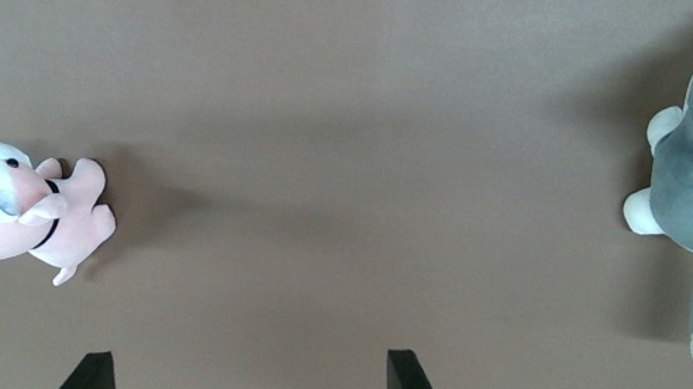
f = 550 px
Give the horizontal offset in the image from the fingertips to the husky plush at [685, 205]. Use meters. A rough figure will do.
My estimate is 0.32 m to the right.
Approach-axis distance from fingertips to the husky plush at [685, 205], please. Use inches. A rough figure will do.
Around 10 in to go.
